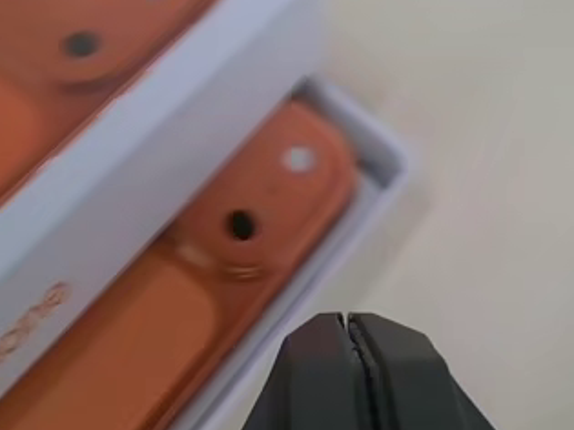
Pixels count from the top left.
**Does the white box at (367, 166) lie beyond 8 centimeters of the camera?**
Yes.

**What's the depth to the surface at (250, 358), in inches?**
6.4 inches.

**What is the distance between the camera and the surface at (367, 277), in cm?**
18.0 centimeters.

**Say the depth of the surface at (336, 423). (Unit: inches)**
2.6 inches.

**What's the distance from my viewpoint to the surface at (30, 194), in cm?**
13.3 centimeters.

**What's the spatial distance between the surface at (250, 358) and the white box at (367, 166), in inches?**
2.4 inches.

